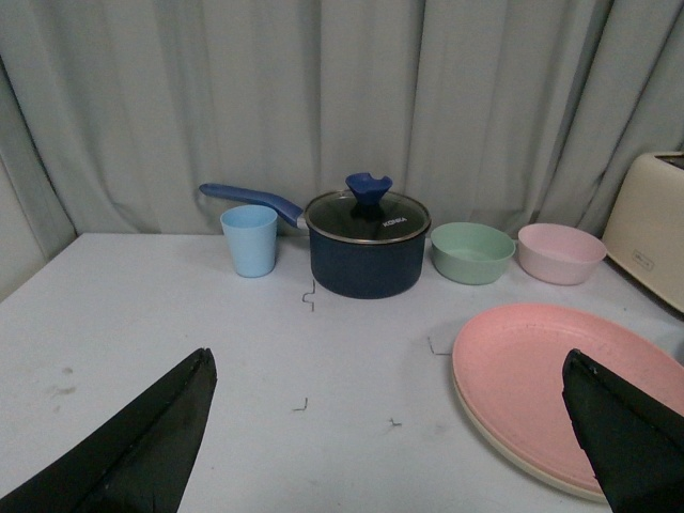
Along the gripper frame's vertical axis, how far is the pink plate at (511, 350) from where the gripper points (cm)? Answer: down 24.9
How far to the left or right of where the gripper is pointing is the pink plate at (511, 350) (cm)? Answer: right 17.9
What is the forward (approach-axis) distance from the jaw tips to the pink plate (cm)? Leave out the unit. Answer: 28.1
